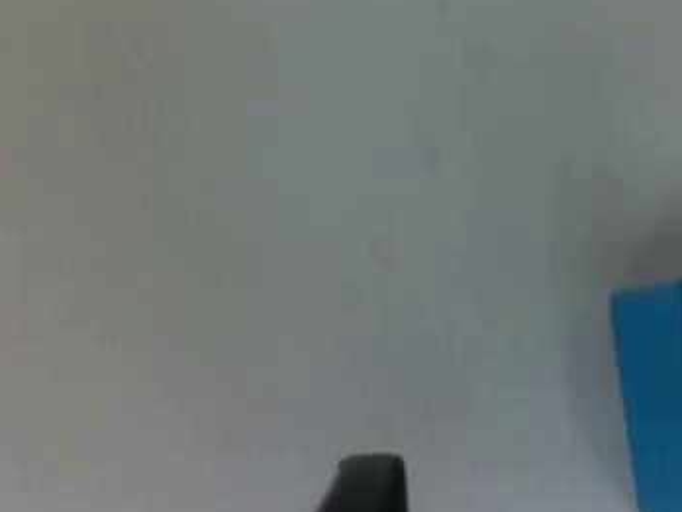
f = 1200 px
sensor-to-point at (445, 344) distance:
25.0 cm
the point at (42, 38) or the point at (681, 438) in front:
the point at (681, 438)
the point at (191, 224) distance to camera:
25.2 cm
depth of the point at (104, 144):
25.4 cm
